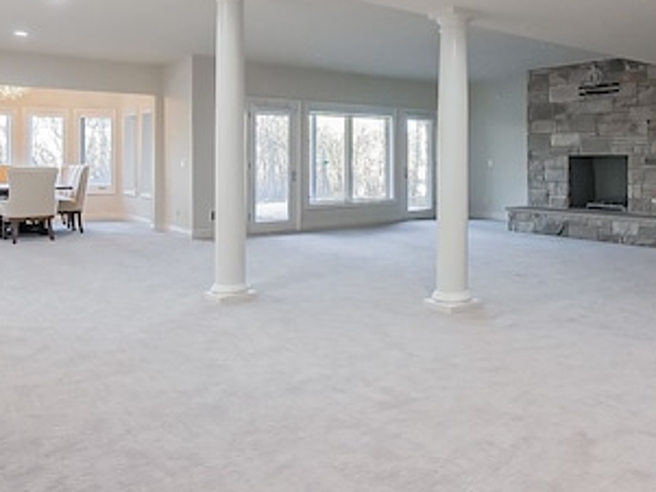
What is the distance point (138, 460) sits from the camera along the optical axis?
2755 mm

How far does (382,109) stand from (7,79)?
211 inches

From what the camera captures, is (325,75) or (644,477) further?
(325,75)

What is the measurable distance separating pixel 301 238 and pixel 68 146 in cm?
545

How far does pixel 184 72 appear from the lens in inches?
383

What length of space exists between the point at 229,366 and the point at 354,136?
7719 mm

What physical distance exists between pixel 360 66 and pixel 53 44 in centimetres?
404

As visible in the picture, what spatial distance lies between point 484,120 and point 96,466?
33.8ft

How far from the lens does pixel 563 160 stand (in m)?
9.76

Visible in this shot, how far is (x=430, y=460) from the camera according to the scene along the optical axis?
257 cm

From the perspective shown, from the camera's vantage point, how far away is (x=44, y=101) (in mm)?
12224

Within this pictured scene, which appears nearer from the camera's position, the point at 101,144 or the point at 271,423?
the point at 271,423

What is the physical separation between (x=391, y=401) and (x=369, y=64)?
734cm

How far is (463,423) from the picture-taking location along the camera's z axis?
9.46ft

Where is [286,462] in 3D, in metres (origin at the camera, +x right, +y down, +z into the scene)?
(-0.13, 0.78, 2.65)

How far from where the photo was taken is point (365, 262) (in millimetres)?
7309

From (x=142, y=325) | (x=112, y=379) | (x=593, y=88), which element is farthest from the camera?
(x=593, y=88)

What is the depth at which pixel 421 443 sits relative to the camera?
2.72 m

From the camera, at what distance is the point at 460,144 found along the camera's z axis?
5.13 metres

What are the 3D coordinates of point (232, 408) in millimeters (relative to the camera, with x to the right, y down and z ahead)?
(-397, 703, 3228)

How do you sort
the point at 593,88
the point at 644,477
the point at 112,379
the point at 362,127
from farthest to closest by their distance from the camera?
the point at 362,127
the point at 593,88
the point at 112,379
the point at 644,477

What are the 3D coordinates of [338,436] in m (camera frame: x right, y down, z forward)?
(0.07, 0.75, 2.85)

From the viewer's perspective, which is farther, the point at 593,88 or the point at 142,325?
the point at 593,88
